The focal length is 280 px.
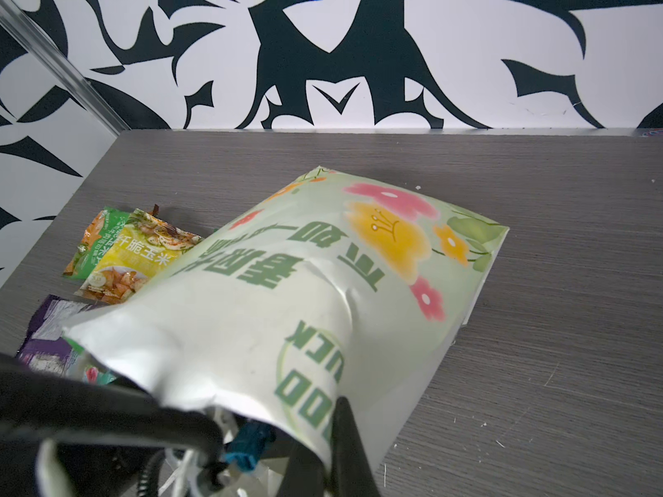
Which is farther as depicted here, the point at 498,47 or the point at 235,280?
the point at 498,47

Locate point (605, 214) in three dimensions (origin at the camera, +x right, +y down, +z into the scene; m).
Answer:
(0.329, -0.038, 0.325)

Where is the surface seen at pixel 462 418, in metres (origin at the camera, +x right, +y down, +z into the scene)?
(0.128, 0.155, 0.265)

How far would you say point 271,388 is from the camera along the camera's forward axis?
76mm

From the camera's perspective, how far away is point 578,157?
0.37 meters

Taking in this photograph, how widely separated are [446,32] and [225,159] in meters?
0.42

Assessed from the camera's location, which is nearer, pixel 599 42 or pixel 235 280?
pixel 235 280

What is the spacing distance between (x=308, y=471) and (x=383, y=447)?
56mm

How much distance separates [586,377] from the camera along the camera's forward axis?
256mm

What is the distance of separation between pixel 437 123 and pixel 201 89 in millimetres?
463

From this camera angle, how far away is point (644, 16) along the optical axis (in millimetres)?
304

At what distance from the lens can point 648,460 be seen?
22.1 centimetres

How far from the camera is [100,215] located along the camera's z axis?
1.661 feet

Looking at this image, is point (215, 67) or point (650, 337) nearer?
point (650, 337)

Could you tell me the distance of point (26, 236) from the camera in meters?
0.60

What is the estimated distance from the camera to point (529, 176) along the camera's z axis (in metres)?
0.37

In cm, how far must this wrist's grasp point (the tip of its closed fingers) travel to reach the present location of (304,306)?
3.4

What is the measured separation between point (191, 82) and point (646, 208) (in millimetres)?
738

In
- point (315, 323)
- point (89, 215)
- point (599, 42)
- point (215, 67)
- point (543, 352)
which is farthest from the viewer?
point (89, 215)

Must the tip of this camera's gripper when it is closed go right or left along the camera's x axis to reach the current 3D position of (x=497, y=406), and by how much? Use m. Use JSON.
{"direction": "right", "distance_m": 0.160}

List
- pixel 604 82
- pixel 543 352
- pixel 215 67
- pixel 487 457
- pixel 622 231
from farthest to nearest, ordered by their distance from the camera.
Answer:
pixel 215 67 > pixel 604 82 > pixel 622 231 > pixel 543 352 > pixel 487 457

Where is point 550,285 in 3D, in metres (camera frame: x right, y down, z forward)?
(0.243, 0.039, 0.301)

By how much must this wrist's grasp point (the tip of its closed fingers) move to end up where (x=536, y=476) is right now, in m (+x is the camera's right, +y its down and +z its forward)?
(0.177, 0.134, 0.139)

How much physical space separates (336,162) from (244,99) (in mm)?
241

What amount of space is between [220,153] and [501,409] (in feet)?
1.91

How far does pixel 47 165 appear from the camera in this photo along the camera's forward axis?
62.3cm

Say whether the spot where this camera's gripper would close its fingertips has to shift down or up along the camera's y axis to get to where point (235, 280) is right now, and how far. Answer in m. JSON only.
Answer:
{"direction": "up", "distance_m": 0.041}
